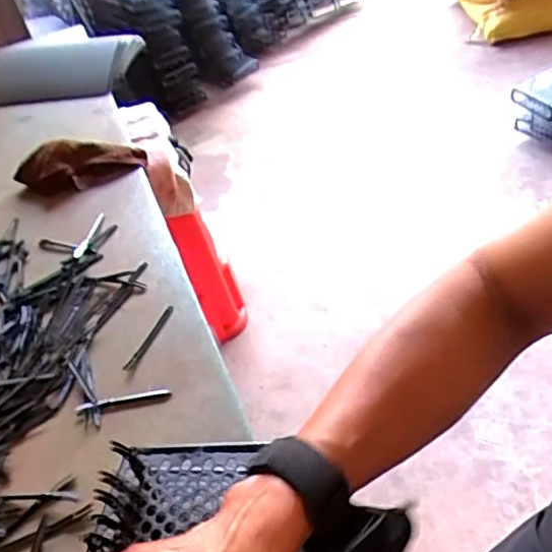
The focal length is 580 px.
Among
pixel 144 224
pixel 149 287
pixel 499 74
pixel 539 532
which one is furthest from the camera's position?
pixel 499 74

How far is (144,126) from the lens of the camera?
111.8 cm

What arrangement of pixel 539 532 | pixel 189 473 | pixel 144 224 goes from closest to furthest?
pixel 189 473 → pixel 539 532 → pixel 144 224

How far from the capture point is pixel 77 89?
40.89 inches

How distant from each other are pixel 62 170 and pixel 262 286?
63.1cm

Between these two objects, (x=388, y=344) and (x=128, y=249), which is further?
(x=128, y=249)

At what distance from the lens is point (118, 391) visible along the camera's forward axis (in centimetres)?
57.4

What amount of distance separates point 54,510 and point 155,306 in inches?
9.19

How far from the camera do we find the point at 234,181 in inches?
66.00

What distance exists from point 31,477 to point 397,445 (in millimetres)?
372

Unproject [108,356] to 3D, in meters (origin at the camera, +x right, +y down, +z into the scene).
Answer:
(-0.175, 0.084, 0.610)

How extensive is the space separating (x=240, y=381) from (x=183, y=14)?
3.385ft

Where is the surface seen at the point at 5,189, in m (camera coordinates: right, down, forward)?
(-0.396, -0.126, 0.861)

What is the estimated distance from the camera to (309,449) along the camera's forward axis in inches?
11.45

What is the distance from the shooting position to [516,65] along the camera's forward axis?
171.4 centimetres

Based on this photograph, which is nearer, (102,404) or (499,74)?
(102,404)

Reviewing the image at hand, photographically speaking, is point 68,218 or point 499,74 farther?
point 499,74

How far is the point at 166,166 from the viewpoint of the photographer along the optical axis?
1.053 metres

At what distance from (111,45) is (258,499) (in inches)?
38.40

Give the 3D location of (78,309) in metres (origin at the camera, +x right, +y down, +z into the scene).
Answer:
(-0.223, 0.038, 0.662)

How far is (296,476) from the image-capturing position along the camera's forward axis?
28.3 cm

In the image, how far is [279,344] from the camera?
1.280m

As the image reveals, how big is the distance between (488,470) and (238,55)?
134.8cm
